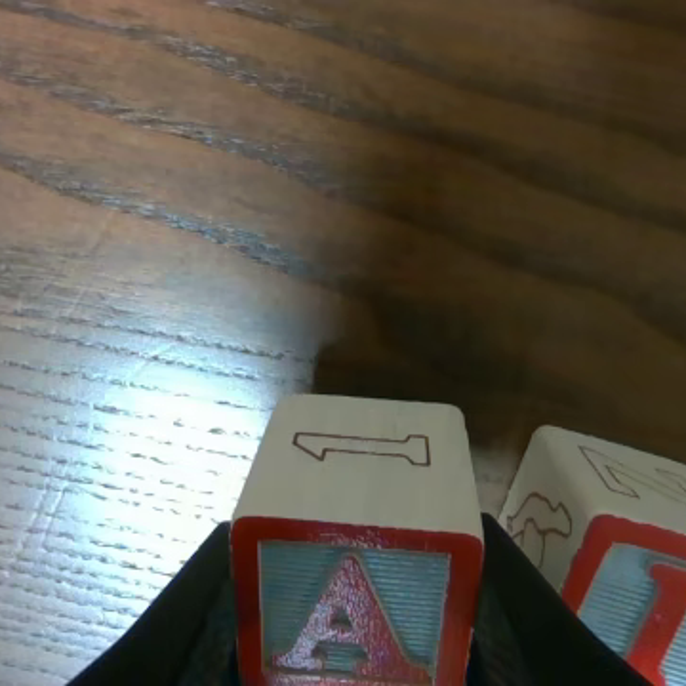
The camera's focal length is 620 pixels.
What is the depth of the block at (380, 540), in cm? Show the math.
True span ≈ 2.9 cm
Endpoints: (231, 540), (481, 540)
Span in the image = 481 − 231 = 250 px
Distance = focal length × true span / span in the image = 620 × 2.9 / 250 = 7.2 cm
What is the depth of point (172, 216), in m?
0.104
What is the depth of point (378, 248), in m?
0.103
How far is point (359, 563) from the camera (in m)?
0.072
